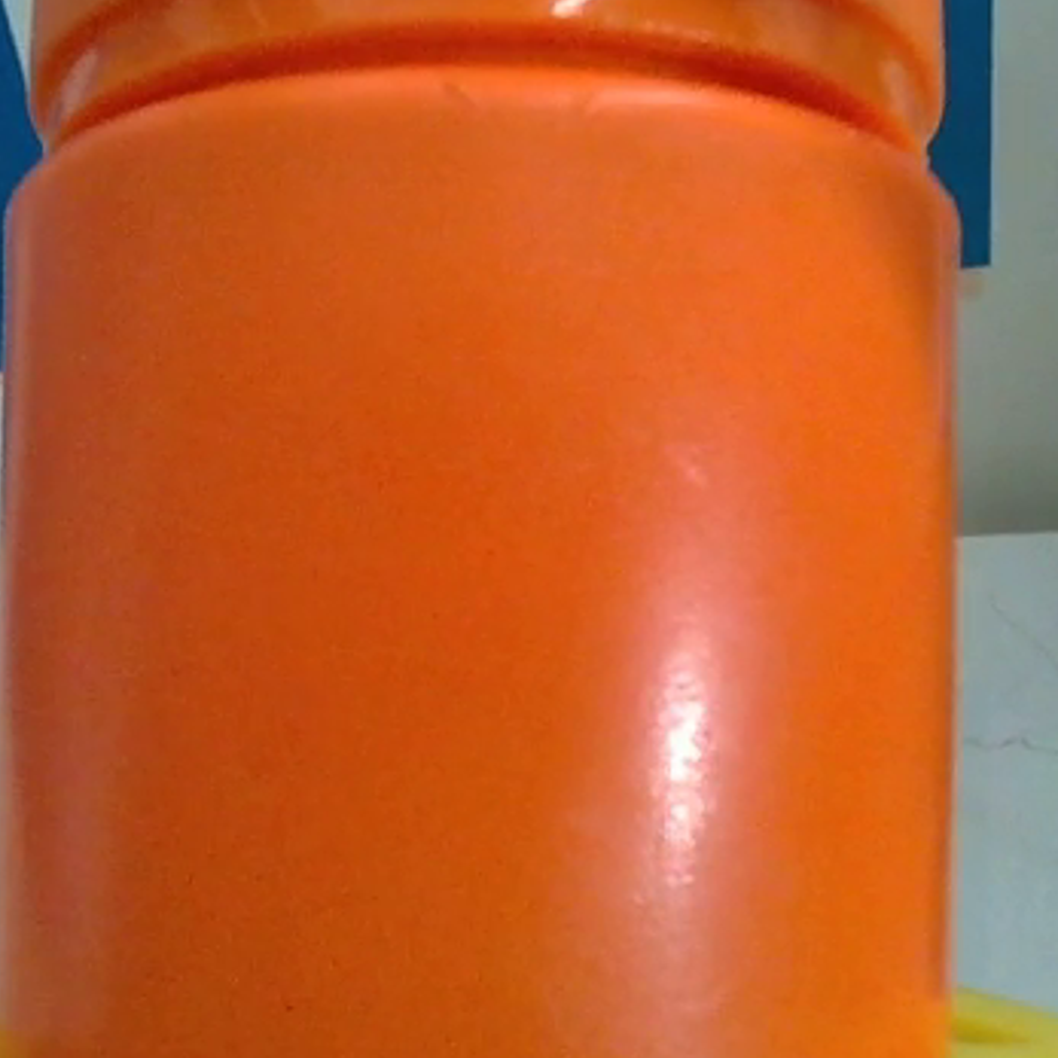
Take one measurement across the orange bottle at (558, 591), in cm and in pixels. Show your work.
Physical size ≈ 5.0 cm
Edges: (1, 591), (952, 591)
Size in the image = 952 - 1 = 951 px
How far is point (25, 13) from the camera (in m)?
0.70
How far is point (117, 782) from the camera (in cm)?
5.7
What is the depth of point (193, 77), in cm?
5.8
